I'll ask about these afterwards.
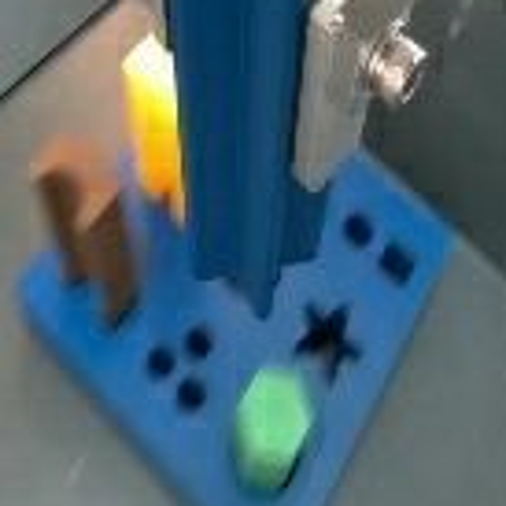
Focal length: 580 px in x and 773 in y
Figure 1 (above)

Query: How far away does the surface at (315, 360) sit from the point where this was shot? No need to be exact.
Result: Approximately 394 mm
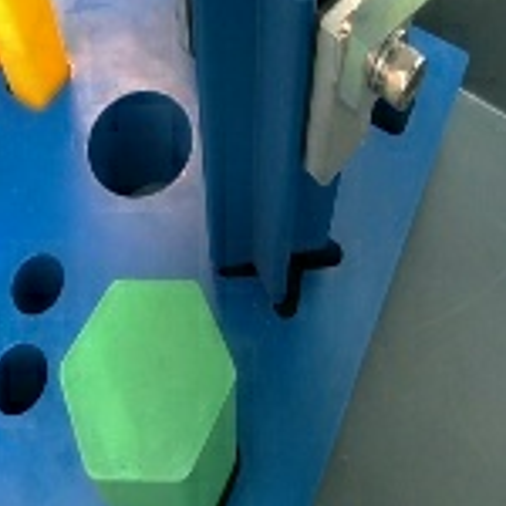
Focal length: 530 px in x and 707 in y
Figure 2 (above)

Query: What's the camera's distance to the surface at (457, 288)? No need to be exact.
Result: Approximately 248 mm
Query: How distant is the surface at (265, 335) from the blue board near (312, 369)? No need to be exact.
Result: Approximately 18 mm
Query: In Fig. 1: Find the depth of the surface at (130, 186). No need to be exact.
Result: Approximately 433 mm
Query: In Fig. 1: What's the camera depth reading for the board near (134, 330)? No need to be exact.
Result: Approximately 392 mm
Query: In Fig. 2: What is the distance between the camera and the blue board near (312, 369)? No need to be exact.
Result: Approximately 179 mm
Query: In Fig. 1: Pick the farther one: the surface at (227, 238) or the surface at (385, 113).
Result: The surface at (385, 113)
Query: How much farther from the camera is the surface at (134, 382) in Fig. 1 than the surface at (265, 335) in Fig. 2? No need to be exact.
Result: 195 mm
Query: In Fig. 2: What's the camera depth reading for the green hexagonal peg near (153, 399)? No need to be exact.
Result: Approximately 121 mm
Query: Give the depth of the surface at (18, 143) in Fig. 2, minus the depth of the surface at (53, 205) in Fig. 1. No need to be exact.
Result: -121 mm
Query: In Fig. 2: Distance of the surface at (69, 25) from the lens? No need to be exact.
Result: Approximately 242 mm
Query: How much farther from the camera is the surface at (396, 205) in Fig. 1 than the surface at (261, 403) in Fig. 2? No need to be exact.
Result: 268 mm
